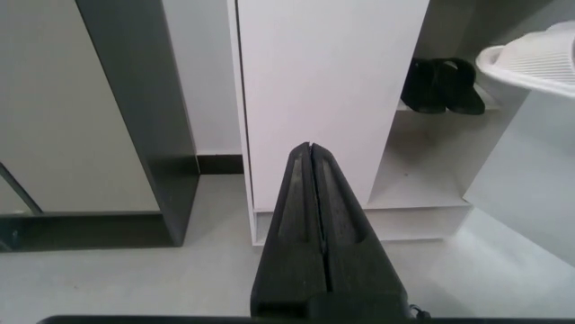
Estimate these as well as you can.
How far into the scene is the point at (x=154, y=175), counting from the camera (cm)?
It's about 62.9cm away.

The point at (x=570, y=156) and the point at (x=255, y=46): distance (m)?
Just about 0.593m.

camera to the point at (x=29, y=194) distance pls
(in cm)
It's roughly 63.8cm from the lens.

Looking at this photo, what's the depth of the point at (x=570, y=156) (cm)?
52.9cm.

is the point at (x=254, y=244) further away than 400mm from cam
Yes

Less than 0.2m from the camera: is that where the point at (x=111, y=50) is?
No

